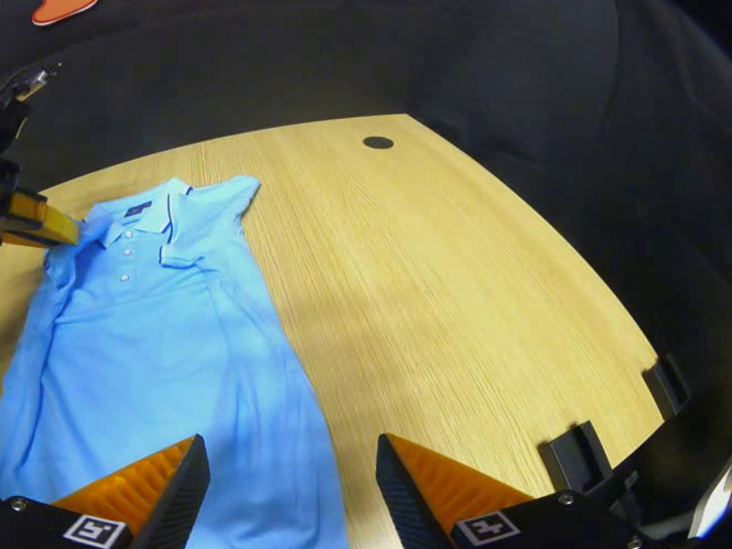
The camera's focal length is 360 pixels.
the light blue short-sleeved polo shirt at (162, 373) → the pale wooden table at (460, 307) length ... 0.269 meters
the light blue short-sleeved polo shirt at (162, 373) depth (from camera) ... 0.239 meters
range to the pale wooden table at (460, 307) ... 0.320 meters
front-most of pixel (158, 213), pixel (303, 377) ... pixel (303, 377)
the collar at (140, 217) depth from viewpoint ... 0.390 meters
pixel (509, 269) observed depth ... 0.361 meters
farther object (pixel (267, 301) | pixel (168, 104)) ... pixel (168, 104)
camera depth of pixel (29, 443) ... 0.158 meters
